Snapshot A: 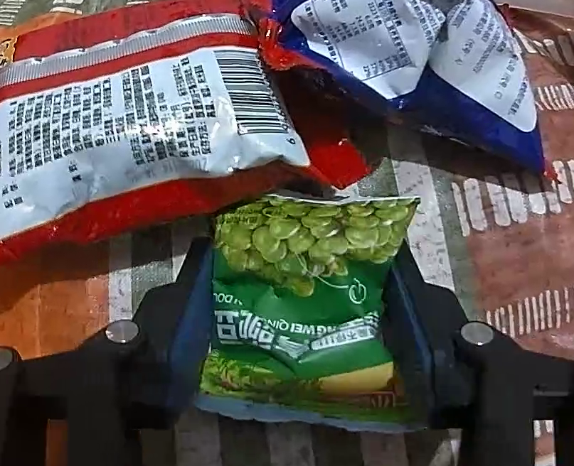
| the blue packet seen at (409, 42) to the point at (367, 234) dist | 0.05 m |
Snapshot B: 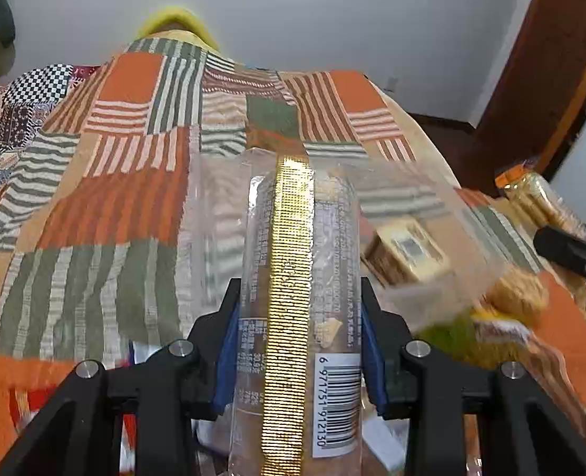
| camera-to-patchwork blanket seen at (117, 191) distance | 0.36 m |
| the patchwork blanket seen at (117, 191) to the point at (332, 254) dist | 0.35 m |
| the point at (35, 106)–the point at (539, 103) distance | 2.53 m |
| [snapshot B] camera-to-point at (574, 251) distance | 0.12 m |
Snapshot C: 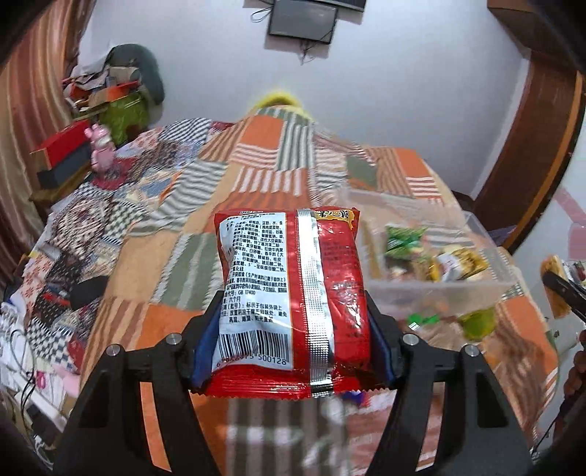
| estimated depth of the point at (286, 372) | 0.08 m |
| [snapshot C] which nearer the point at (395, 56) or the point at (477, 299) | the point at (477, 299) |
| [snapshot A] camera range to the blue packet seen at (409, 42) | 0.11 m |
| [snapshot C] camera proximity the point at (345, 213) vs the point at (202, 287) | the point at (345, 213) |
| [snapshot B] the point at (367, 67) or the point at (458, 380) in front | the point at (458, 380) |
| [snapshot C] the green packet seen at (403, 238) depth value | 0.26 m |
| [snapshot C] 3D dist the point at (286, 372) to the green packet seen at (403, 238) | 0.24 m |
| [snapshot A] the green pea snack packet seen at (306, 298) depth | 0.10 m |
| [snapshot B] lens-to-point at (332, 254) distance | 0.10 m |
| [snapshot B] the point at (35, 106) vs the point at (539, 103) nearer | the point at (35, 106) |
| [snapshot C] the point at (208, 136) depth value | 0.84 m |
